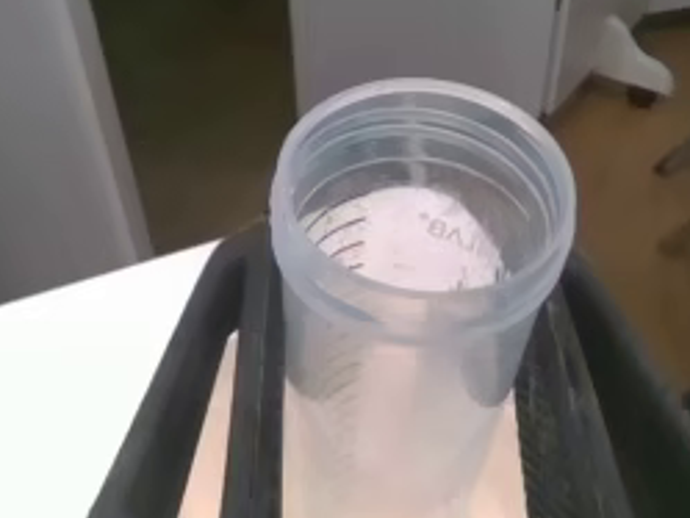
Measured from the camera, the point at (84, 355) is 0.279 metres away.
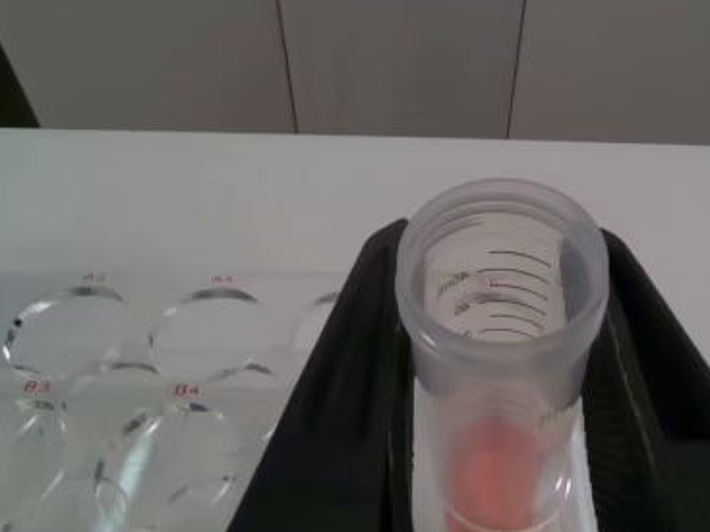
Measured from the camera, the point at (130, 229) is 0.299 metres away.
